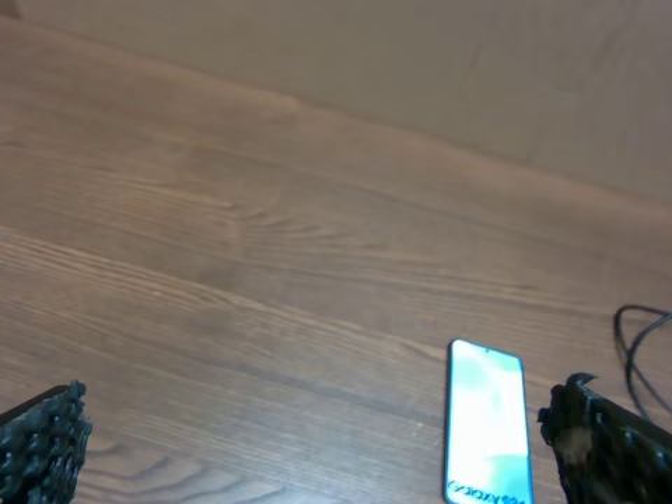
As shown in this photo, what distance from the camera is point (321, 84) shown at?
2.227 ft

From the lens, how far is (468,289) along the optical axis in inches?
20.89

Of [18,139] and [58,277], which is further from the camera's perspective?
[18,139]

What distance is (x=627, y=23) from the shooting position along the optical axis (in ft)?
1.89

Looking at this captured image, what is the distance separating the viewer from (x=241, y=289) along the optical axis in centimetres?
45.4

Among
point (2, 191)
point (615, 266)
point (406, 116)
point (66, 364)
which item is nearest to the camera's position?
point (66, 364)

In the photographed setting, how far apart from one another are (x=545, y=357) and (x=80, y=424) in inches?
19.49

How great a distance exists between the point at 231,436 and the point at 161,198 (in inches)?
10.88

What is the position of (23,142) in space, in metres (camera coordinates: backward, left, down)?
(-0.505, 0.367, -0.129)

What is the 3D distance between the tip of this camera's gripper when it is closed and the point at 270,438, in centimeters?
30.5

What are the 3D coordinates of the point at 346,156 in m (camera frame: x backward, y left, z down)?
(-0.632, -0.013, -0.132)

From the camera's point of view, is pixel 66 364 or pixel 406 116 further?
pixel 406 116

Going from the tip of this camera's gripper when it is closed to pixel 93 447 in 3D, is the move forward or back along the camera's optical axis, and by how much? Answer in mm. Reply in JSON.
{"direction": "forward", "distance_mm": 238}

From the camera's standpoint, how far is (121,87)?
61.1cm

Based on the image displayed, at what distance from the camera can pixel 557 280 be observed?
1.888 ft

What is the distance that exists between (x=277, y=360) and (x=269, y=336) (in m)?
0.03

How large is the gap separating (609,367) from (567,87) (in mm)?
372

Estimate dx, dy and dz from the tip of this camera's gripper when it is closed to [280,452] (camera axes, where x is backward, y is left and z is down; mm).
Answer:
(-271, 38, 129)

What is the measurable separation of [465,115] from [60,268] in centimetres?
57.0

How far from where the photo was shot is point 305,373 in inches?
16.32

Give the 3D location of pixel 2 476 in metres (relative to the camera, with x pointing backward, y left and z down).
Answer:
(-0.064, 0.050, 0.034)

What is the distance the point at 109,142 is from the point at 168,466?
39.1 centimetres

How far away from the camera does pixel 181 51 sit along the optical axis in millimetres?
667

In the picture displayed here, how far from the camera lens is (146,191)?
503 mm

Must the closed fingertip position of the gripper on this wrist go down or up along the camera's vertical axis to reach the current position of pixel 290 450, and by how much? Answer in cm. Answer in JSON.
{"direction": "down", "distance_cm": 12.8}

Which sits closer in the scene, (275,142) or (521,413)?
(521,413)

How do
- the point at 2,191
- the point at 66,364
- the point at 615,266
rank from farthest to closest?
the point at 615,266 > the point at 2,191 > the point at 66,364
